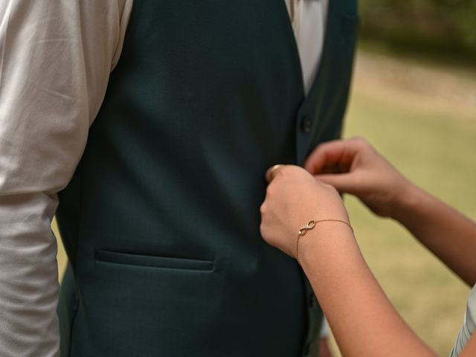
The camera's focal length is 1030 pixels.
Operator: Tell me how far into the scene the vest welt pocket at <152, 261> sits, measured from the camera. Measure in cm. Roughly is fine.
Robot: 96 centimetres
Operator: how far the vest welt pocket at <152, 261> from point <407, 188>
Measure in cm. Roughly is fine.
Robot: 28 centimetres
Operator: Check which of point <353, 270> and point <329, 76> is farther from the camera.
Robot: Point <329, 76>
